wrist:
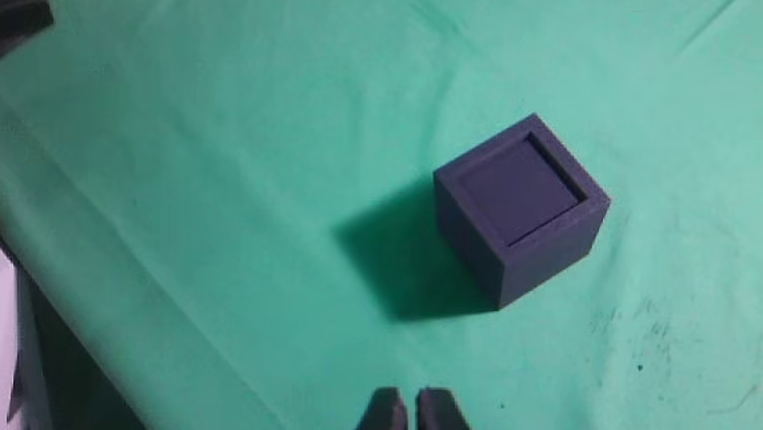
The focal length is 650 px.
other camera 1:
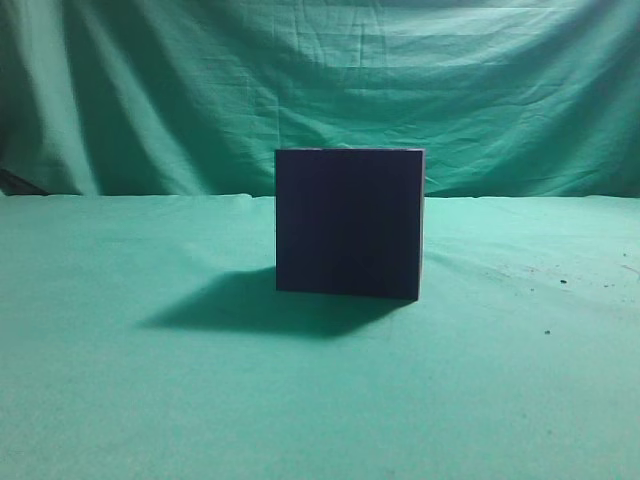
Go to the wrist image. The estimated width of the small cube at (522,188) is 106 mm.
